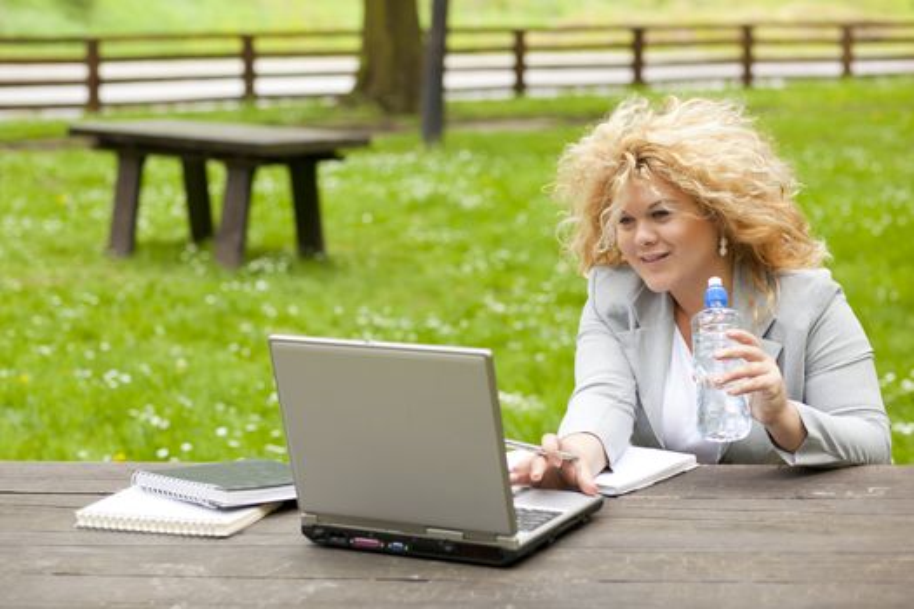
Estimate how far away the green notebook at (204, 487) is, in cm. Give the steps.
Edge pixels: (132, 484), (290, 468)
Physical size ≈ 29.6 cm
Size in the image = √((290 - 132)² + (484 - 468)²) = 159 px
Focal length ≈ 3080 px
Distance from the camera = focal length · physical size / size in the image = 3080 · 29.6 / 159 = 573.4 cm
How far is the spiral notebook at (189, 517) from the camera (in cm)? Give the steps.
Edge pixels: (85, 506), (262, 519)
Physical size ≈ 32.2 cm
Size in the image = √((262 - 85)² + (519 - 506)²) = 177 px
Distance from the camera = focal length · physical size / size in the image = 3080 · 32.2 / 177 = 560.3 cm
